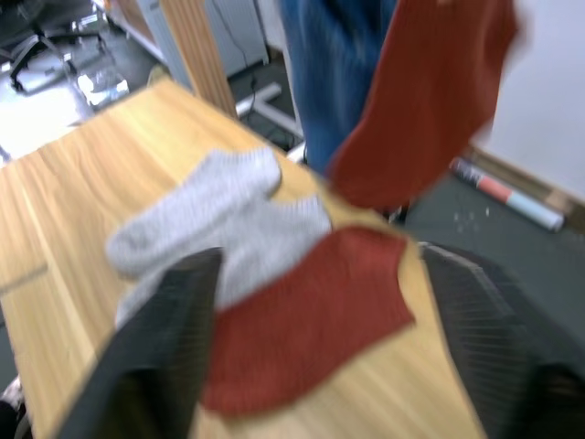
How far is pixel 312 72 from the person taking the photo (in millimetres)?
225

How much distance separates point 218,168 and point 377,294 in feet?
0.683

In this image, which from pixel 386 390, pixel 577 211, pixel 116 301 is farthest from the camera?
pixel 577 211

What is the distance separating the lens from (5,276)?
33.9 cm

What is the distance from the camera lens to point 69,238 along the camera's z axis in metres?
0.358

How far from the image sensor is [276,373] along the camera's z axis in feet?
0.759

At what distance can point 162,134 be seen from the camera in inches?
17.73

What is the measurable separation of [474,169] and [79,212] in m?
1.114

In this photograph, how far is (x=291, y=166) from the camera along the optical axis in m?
0.364

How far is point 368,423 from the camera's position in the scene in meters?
0.213

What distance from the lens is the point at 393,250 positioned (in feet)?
0.913

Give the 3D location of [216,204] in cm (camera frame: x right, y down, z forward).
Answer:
(-7.2, -1.2, 33.8)

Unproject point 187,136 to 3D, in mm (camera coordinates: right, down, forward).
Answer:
(-129, -99, 439)

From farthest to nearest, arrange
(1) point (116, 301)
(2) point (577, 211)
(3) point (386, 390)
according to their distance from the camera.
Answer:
(2) point (577, 211) > (1) point (116, 301) > (3) point (386, 390)

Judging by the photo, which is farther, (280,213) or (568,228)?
(568,228)

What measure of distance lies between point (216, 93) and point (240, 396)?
15.68 inches

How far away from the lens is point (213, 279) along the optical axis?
3.78 inches

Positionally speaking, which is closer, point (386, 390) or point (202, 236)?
point (386, 390)

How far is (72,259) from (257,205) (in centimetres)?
18.6

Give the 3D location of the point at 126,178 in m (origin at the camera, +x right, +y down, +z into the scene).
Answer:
(-0.190, -0.044, 0.406)

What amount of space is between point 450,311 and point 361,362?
170 millimetres

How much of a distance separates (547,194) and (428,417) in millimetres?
1056
